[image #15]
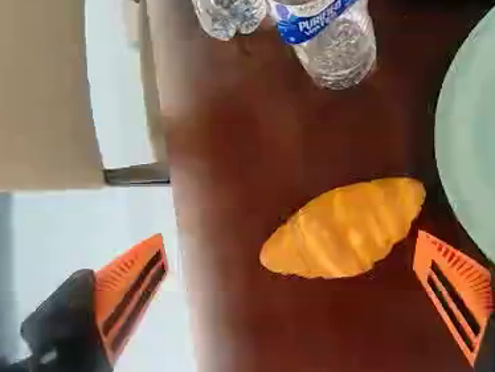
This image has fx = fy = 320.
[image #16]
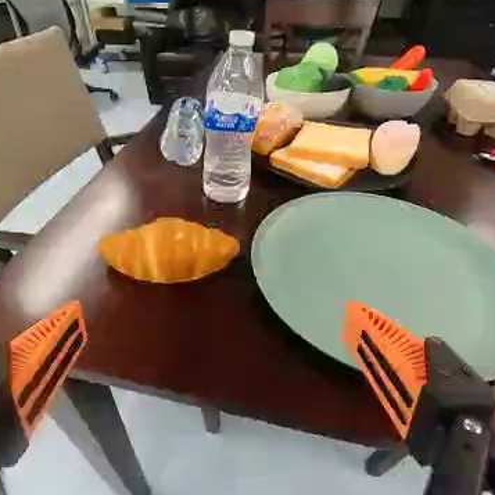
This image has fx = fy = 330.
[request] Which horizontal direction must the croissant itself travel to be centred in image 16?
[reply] right
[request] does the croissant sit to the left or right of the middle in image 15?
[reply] right
